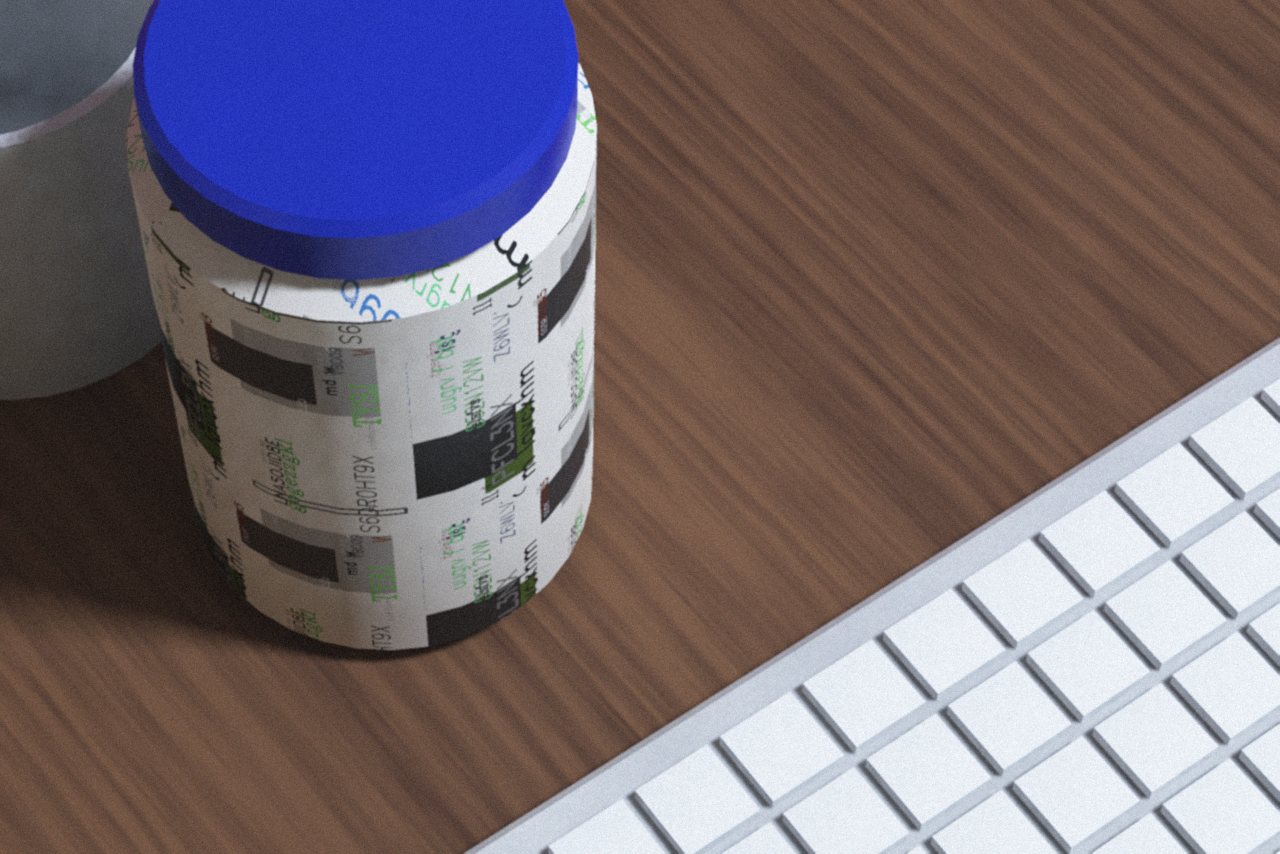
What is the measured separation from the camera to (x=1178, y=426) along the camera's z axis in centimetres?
59.9

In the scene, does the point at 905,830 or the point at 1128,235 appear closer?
the point at 905,830

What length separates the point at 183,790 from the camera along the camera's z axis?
22.29 inches

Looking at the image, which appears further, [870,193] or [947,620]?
[870,193]

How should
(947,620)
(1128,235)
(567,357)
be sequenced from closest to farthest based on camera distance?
(567,357)
(947,620)
(1128,235)

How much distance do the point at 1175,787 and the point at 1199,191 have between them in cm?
15.0

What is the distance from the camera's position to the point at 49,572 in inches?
23.29

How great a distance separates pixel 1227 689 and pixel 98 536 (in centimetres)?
21.8

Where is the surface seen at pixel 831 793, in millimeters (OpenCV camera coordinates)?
(34, 66, 550)

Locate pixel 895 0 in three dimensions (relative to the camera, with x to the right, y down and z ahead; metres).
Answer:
(0.057, -0.094, 0.677)

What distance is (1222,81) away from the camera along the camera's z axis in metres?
0.67

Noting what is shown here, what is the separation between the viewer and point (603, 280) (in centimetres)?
63.3

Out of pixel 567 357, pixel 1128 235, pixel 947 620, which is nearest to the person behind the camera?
pixel 567 357

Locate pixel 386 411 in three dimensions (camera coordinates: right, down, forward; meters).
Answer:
(-0.042, -0.003, 0.510)

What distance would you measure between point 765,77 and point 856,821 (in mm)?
188

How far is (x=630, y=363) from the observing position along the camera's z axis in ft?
2.04

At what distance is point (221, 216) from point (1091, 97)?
248 millimetres

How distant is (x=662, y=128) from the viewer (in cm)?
65.5

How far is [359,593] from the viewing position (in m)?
0.56

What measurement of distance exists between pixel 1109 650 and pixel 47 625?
0.661 ft

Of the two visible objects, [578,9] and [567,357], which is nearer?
[567,357]

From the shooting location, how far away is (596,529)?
599 millimetres
